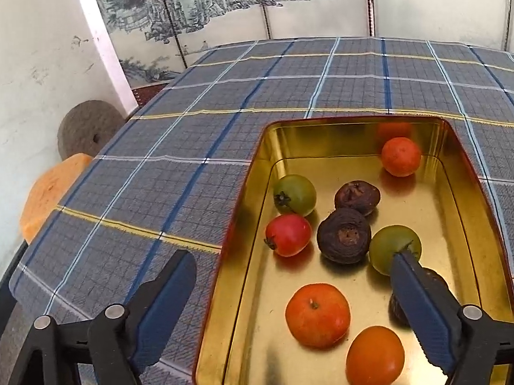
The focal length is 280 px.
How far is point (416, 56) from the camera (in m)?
0.471
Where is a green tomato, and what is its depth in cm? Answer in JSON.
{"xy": [294, 193], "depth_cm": 21.9}
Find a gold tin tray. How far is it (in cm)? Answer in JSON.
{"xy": [251, 365], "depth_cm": 15.6}
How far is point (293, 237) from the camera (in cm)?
19.8
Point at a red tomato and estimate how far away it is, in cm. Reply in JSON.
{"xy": [289, 230], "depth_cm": 19.9}
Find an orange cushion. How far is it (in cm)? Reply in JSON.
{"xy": [62, 177], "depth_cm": 66.5}
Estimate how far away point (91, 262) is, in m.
0.232
